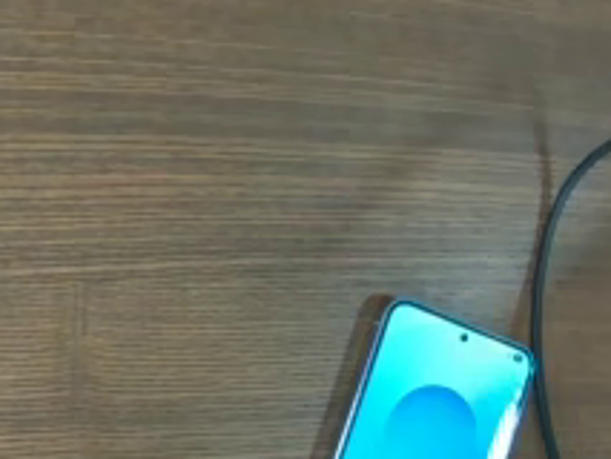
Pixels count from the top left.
Looking through the camera, the point at (552, 233) is about 40 centimeters away.
In this image, the depth of the point at (130, 27) is roughly 32 centimeters.
Along the camera's viewing axis, the point at (537, 339) is 39 centimeters out.
The point at (489, 242) is at a depth of 38 centimeters.
